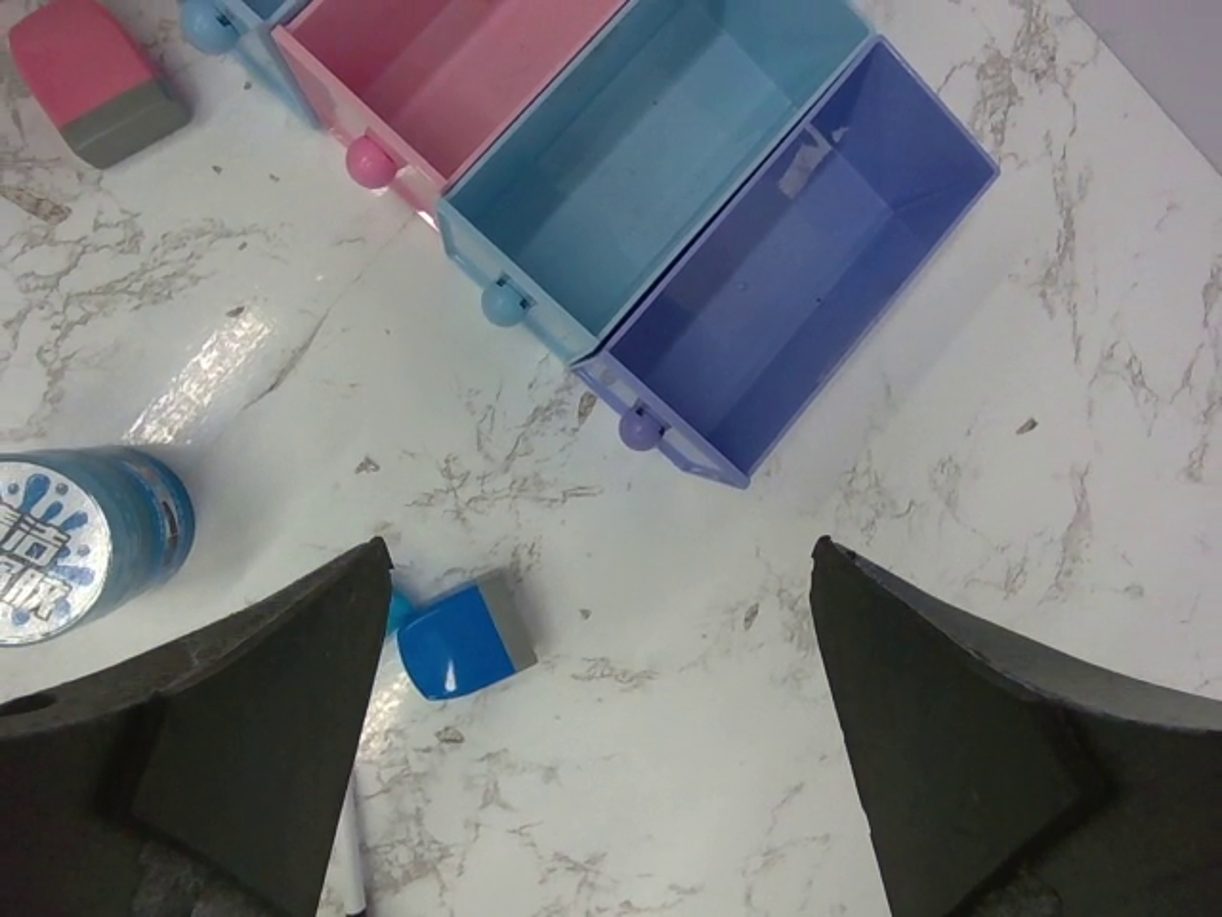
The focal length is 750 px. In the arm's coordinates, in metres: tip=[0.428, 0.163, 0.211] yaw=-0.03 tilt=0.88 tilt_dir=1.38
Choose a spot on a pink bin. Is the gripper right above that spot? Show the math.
Pink bin: at (417, 85)
Going straight down, the gripper lands at: (522, 505)
Error right in the picture: about -0.046 m
Error up in the picture: about 0.183 m
Picture right, in the arm's axes = (cos(yaw), sin(yaw)) = (cos(-0.03), sin(-0.03)) = (1.000, -0.030)
Picture up, in the arm's axes = (-sin(yaw), cos(yaw)) = (0.030, 1.000)
Move = error right * picture right + error up * picture up = -0.046 * (1.000, -0.030) + 0.183 * (0.030, 1.000) = (-0.041, 0.184) m
Goal = tip + move = (0.428, 0.163) + (-0.041, 0.184) = (0.387, 0.347) m
Distance to move = sqrt((-0.041)^2 + 0.184^2) = 0.189 m
Lined up (within 0.02 m)? 0.189 >= 0.02, so no
